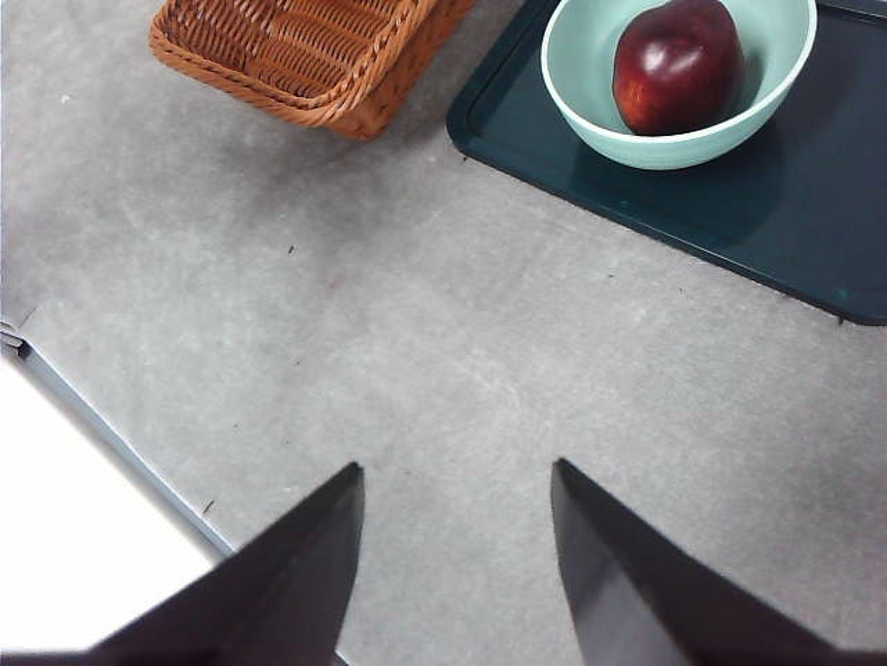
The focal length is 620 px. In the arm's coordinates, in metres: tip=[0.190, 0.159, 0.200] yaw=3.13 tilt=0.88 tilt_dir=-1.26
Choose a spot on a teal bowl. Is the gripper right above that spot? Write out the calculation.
Teal bowl: at (670, 150)
Where the gripper would land: (597, 564)
Offset right in the picture: about 0.056 m
Offset up in the picture: about 0.166 m
Picture right, in the arm's axes = (cos(yaw), sin(yaw)) = (cos(3.13), sin(3.13)) = (-1.000, 0.012)
Picture up, in the arm's axes = (-sin(yaw), cos(yaw)) = (-0.012, -1.000)
Move = offset right * picture right + offset up * picture up = 0.056 * (-1.000, 0.012) + 0.166 * (-0.012, -1.000) = (-0.058, -0.165) m
Target = tip + move = (0.190, 0.159) + (-0.058, -0.165) = (0.132, -0.006) m
Distance to move = sqrt((-0.058)^2 + (-0.165)^2) = 0.175 m
Lined up (within 0.02 m)? 0.175 >= 0.02, so no
